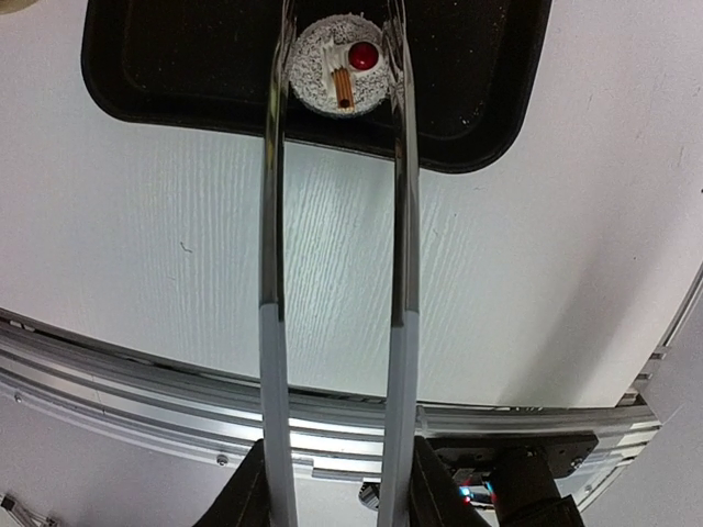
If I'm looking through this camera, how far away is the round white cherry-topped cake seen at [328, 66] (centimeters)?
That's 15.3 cm.
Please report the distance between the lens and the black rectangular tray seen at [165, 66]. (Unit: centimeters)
Close to 17.7 cm.
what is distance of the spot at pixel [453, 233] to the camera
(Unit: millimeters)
Somewhere near 226 mm.
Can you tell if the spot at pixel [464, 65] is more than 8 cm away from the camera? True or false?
True
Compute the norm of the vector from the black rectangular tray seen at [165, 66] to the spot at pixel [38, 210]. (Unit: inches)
It's about 5.8 in.
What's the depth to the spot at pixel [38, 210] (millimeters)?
Its depth is about 213 mm.
